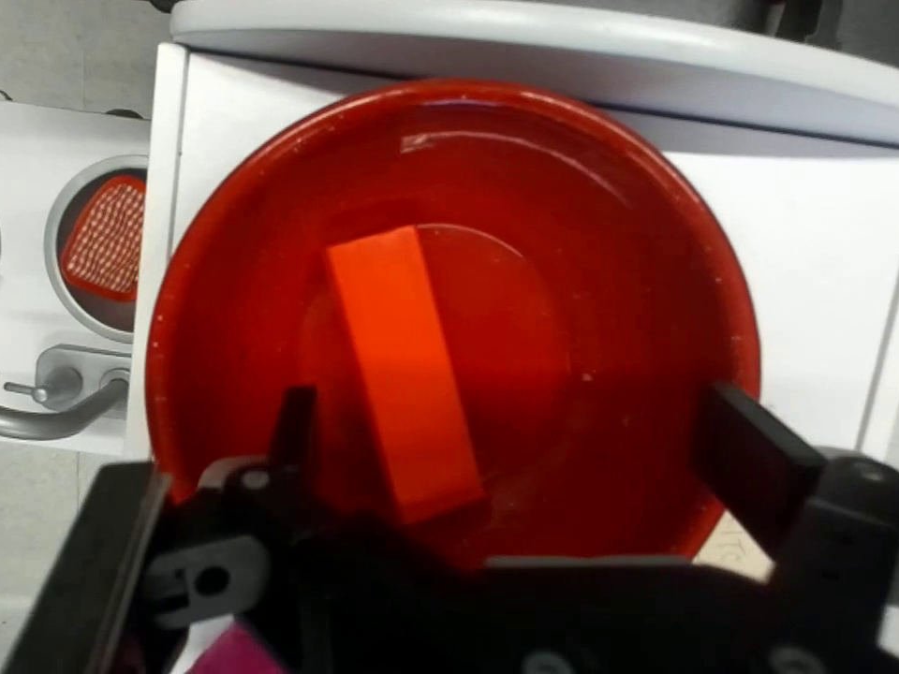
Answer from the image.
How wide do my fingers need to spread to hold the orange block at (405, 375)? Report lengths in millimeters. roughly 28 millimeters
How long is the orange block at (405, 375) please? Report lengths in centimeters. roughly 9.0 centimeters
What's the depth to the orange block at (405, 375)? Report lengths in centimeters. roughly 21.2 centimeters
